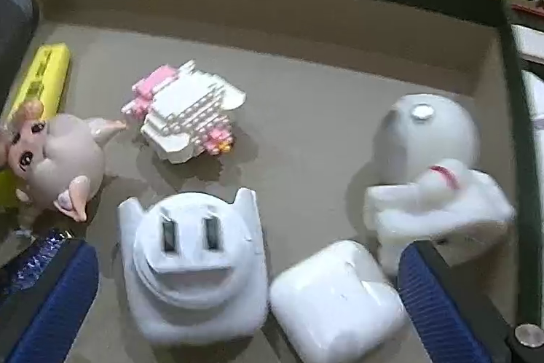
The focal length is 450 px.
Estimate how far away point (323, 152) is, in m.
0.208
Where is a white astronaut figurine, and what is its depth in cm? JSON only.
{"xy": [430, 173], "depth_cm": 14.2}
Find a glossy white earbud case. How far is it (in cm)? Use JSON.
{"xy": [338, 304], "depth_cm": 14.5}
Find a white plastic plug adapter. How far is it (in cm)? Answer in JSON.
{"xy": [191, 271], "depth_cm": 12.4}
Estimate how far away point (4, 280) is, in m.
0.157
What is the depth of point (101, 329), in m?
0.160
